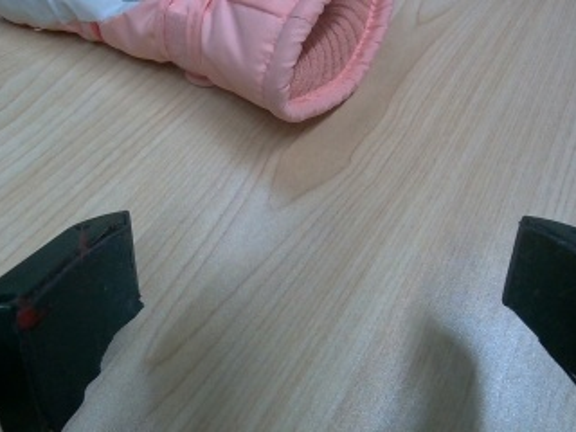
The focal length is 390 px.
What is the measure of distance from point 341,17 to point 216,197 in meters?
0.087

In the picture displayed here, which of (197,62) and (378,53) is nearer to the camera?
(197,62)

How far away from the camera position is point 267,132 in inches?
5.78

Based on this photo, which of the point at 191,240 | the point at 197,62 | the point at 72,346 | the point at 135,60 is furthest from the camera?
the point at 135,60

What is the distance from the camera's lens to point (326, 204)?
0.422 feet

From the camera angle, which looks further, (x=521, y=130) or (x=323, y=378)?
(x=521, y=130)

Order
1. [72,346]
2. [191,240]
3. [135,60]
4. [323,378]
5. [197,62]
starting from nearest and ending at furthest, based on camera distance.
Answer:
[72,346], [323,378], [191,240], [197,62], [135,60]

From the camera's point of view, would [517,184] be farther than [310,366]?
Yes

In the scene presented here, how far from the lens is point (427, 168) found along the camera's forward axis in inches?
5.43

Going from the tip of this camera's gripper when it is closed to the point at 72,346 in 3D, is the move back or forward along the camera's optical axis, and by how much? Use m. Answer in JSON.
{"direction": "back", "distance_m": 0.046}

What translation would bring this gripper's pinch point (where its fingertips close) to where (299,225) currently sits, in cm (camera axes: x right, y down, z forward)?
(-0.5, -0.3, 1.1)

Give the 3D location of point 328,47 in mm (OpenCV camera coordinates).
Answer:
(16, -67, 155)

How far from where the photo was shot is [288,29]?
11.5cm

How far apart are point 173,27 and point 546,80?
6.05 inches

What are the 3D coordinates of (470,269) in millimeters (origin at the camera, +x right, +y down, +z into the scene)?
(54, 16, 116)

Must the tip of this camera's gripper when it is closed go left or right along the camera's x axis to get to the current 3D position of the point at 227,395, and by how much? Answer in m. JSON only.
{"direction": "left", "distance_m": 0.024}

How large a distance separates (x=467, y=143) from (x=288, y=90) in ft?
0.230

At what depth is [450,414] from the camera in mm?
94

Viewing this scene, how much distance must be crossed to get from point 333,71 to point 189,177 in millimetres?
71

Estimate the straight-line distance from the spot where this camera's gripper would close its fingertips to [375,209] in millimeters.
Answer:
26

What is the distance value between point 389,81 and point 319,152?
0.051 meters

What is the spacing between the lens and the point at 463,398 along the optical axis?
0.097 m

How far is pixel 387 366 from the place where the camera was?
0.101 metres

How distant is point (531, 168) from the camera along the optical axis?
0.139 m

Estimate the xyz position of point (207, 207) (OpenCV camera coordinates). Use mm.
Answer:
(-26, -3, 127)

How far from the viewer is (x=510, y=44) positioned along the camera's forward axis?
0.588 ft
